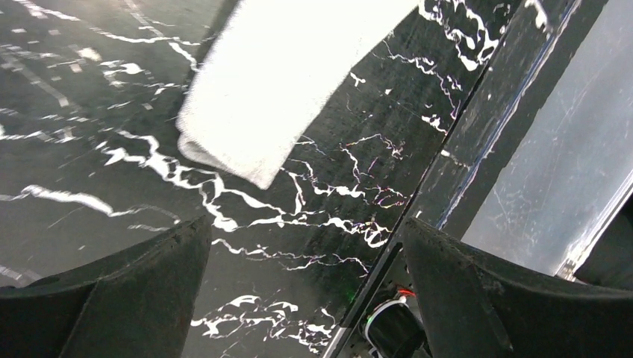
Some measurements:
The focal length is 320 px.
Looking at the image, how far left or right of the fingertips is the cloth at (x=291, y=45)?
Around 1 centimetre left.

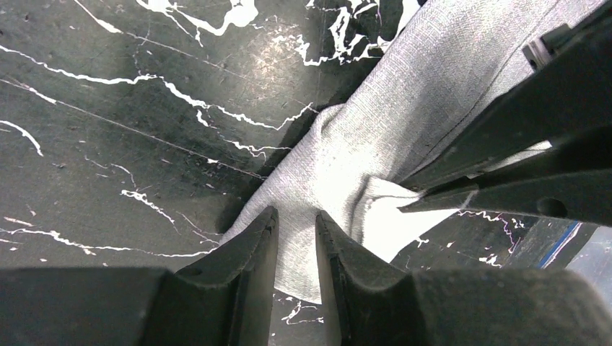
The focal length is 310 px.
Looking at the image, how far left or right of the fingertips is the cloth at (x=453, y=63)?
Around 8 centimetres right.

